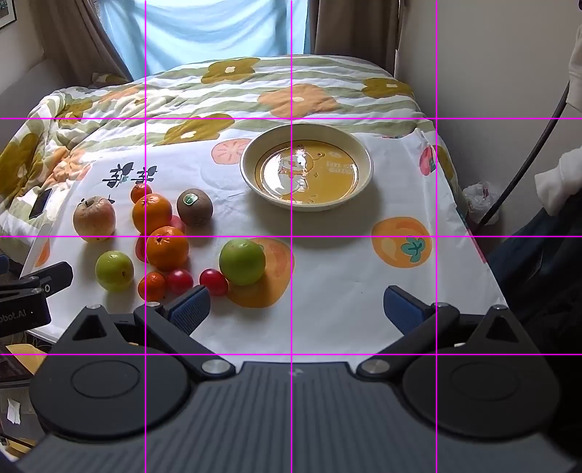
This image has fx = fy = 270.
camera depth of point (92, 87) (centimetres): 126
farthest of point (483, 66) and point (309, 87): point (309, 87)
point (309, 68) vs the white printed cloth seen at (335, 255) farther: point (309, 68)
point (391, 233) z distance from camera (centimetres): 36
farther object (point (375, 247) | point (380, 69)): point (380, 69)
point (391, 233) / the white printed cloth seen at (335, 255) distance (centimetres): 9
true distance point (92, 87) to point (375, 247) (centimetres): 195
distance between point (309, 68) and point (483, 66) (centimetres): 76
